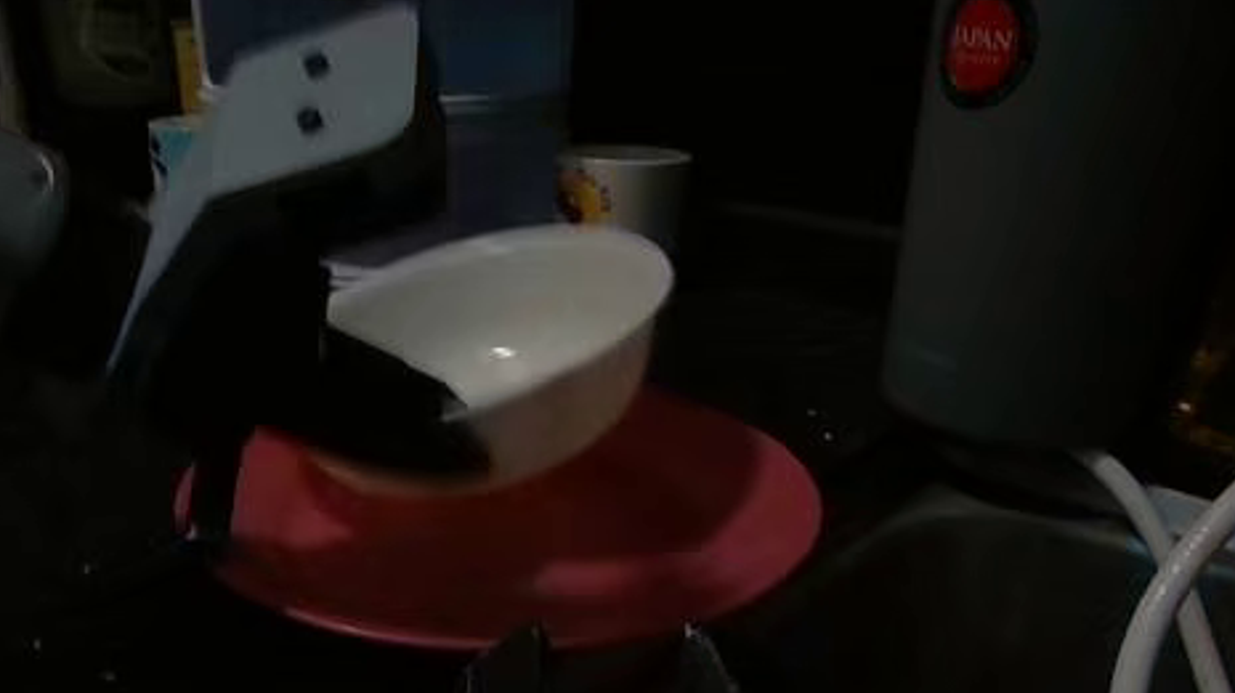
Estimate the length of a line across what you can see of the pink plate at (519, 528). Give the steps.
Real size ≈ 18.9 cm
Endpoints: (227, 559), (819, 497)
Size in the image = √((819 - 227)² + (559 - 497)²) = 595 px
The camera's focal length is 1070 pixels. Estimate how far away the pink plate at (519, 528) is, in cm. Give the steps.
Depth = focal length × real size / size in the image = 1070 × 18.9 / 595 = 34.0 cm
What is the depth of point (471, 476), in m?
0.304
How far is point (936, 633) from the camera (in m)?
0.454
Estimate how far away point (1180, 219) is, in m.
0.402
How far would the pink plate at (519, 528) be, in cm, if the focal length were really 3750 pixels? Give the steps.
Depth = focal length × real size / size in the image = 3750 × 18.9 / 595 = 119.1 cm
